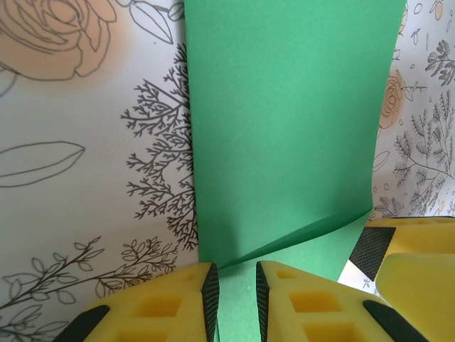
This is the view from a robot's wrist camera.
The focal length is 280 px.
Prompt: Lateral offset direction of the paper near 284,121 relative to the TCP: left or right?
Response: Right, no doubt.

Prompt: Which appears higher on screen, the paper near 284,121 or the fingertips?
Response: The paper near 284,121 is higher in the picture.

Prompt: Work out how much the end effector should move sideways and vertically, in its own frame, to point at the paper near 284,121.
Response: It's 0.017 m to the right and 0.045 m up in the gripper's frame.

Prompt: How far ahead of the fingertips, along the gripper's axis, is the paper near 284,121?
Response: It's 0.025 m.

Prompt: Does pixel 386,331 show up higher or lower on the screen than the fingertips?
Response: Pixel 386,331 is lower in the picture.

